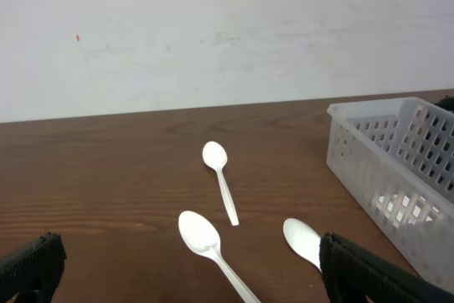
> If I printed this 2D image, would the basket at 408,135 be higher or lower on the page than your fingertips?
Higher.
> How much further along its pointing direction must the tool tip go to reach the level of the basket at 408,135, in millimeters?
277 mm.
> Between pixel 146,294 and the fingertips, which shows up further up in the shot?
The fingertips.
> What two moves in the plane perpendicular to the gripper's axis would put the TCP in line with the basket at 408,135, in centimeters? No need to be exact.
30 cm right and 7 cm down.
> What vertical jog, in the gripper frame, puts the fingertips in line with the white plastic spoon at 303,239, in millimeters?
137 mm down.
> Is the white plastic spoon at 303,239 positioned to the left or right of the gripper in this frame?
Right.
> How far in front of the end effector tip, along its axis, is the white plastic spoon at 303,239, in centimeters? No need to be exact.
15 cm.
